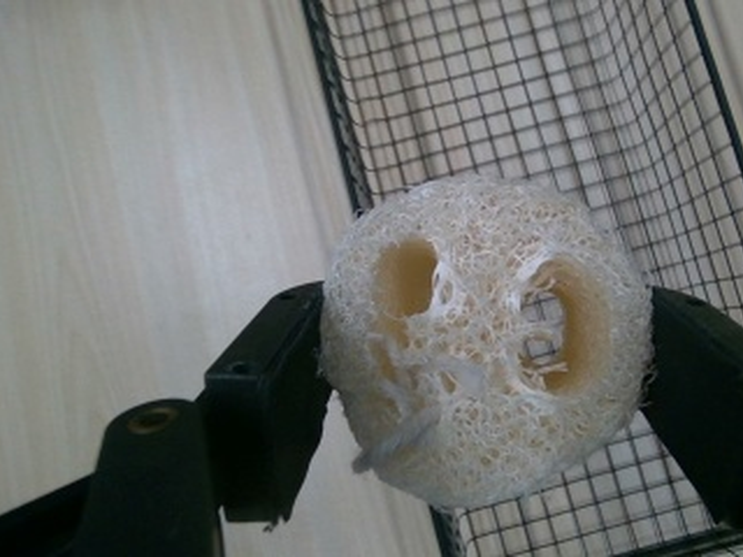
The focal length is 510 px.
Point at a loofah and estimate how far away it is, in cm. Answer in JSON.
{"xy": [477, 416], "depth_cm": 8.0}
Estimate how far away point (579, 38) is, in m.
0.275
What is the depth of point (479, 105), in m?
0.273
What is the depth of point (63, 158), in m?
0.277
